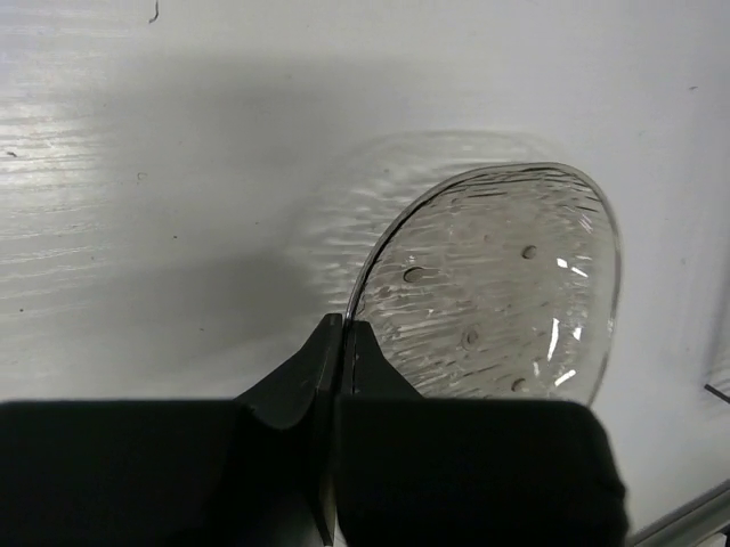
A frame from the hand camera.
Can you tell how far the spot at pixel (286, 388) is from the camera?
8.7 cm
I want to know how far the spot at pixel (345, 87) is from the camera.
14.5 cm
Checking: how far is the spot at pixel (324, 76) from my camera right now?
14.2 cm
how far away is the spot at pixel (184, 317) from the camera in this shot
14.1 cm
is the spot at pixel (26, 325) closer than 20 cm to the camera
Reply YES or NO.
YES
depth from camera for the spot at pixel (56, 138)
11.6 cm
